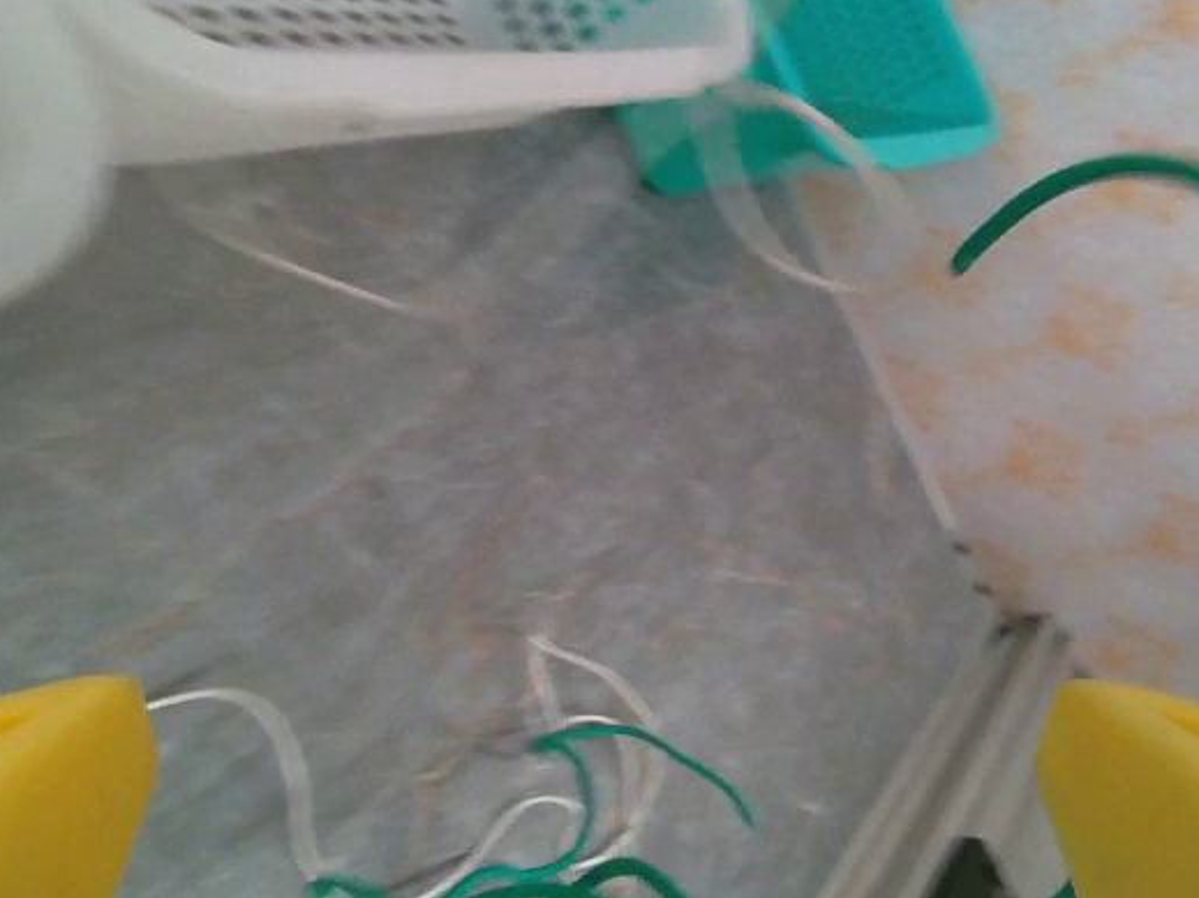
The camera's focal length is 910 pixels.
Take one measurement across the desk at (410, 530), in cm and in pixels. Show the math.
Real size: about 27.1 cm
Endpoints: (358, 873), (471, 138)
Size in the image = sqrt((471 - 358)^2 + (873 - 138)^2) = 744 px
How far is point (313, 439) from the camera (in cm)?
28.5
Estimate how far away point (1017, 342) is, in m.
0.586
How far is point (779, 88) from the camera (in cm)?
36.0
